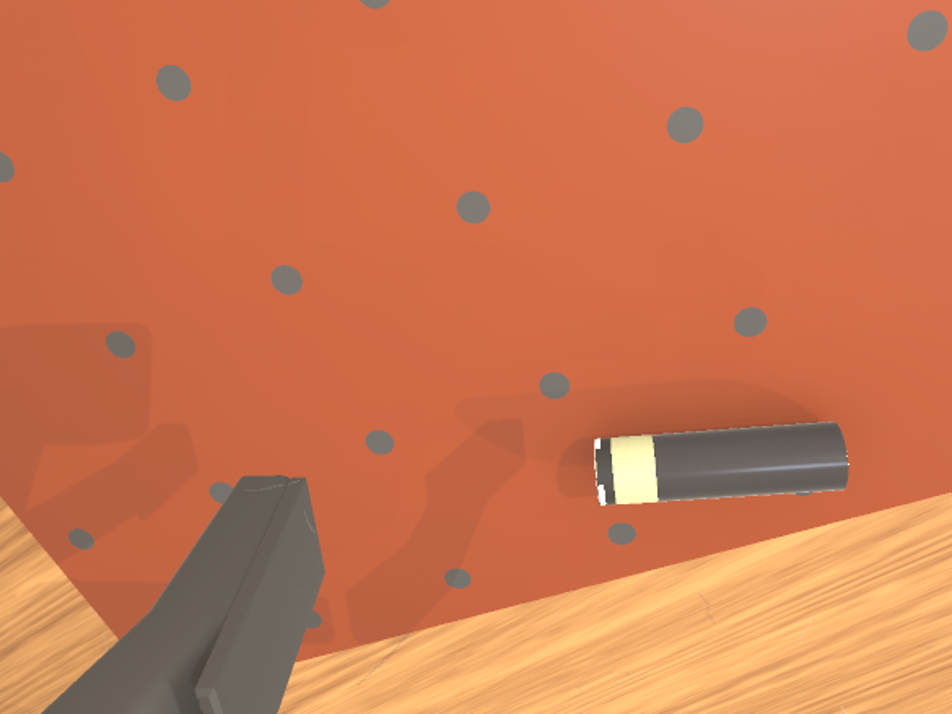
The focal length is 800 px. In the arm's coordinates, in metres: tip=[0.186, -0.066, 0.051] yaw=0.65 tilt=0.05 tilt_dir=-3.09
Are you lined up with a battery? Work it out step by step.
Battery: at (721, 464)
Where the gripper would land: (614, 224)
Error right in the picture ≈ 0.028 m
Error up in the picture ≈ -0.060 m
Picture right, in the arm's axes = (cos(yaw), sin(yaw)) = (cos(0.65), sin(0.65)) = (0.796, 0.605)
Picture up, in the arm's axes = (-sin(yaw), cos(yaw)) = (-0.605, 0.796)
Move = error right * picture right + error up * picture up = 0.028 * (0.796, 0.605) + (-0.060) * (-0.605, 0.796) = (0.059, -0.031) m
Goal = tip + move = (0.186, -0.066) + (0.059, -0.031) = (0.245, -0.097) m
Distance to move = sqrt(0.059^2 + (-0.031)^2) = 0.067 m
Lined up (within 0.02 m)? 0.067 >= 0.02, so no
